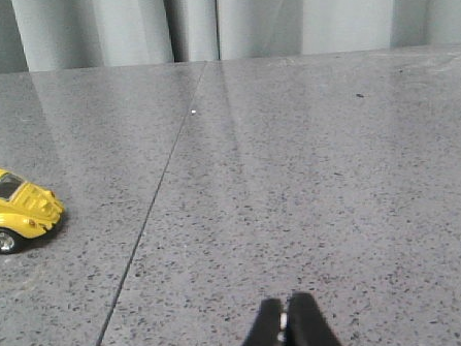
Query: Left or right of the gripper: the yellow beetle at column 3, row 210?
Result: Left.
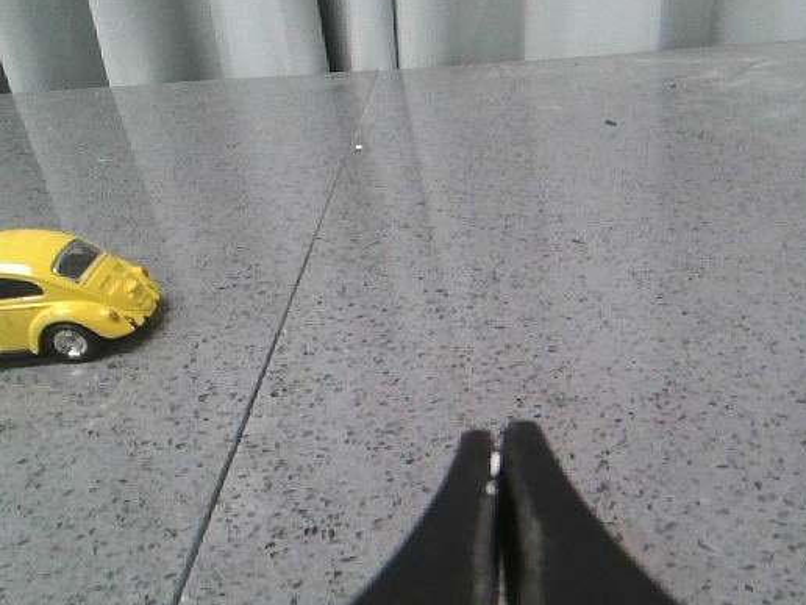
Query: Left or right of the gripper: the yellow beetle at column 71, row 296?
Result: Left.
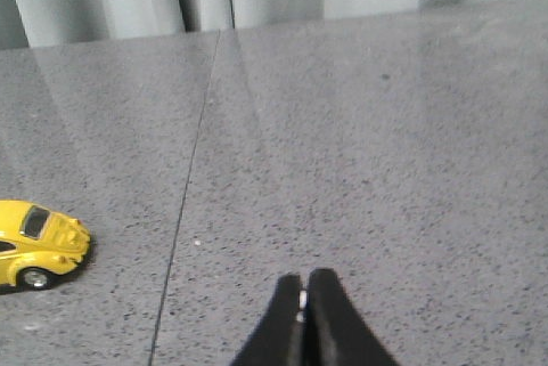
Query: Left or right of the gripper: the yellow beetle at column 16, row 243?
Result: Left.
